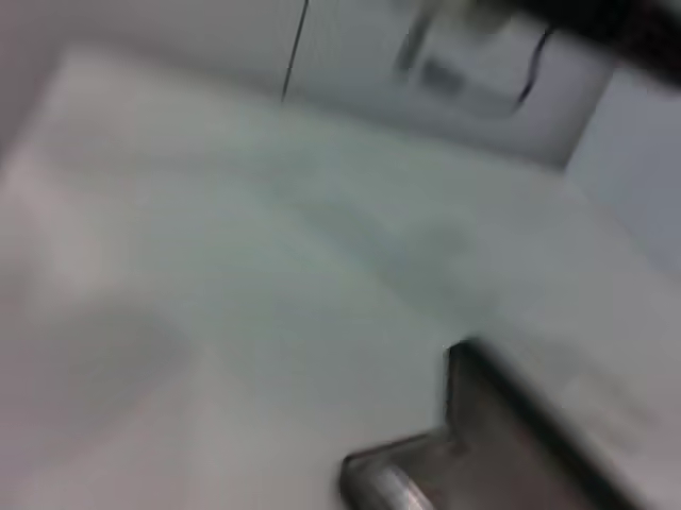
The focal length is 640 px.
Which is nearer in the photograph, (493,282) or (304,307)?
(304,307)

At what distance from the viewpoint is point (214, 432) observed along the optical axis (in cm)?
30.7

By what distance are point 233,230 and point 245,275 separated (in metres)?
0.050

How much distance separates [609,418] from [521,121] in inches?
18.17

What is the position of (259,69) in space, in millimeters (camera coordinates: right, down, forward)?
(-97, -207, 712)

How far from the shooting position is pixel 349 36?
0.710 metres

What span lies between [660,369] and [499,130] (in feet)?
1.273

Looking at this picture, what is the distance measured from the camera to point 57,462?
267 millimetres

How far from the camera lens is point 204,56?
26.91 inches

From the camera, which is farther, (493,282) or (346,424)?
(493,282)

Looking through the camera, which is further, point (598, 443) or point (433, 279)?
point (433, 279)

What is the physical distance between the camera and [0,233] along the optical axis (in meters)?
0.361

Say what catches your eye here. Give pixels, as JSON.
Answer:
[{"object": "black glasses case", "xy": [468, 456]}]

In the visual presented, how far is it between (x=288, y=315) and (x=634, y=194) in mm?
483

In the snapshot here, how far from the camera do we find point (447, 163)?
679mm

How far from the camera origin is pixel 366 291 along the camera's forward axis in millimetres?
446

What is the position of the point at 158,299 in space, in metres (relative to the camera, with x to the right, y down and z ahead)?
(-0.107, 0.024, 0.365)

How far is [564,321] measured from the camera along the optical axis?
1.686 ft
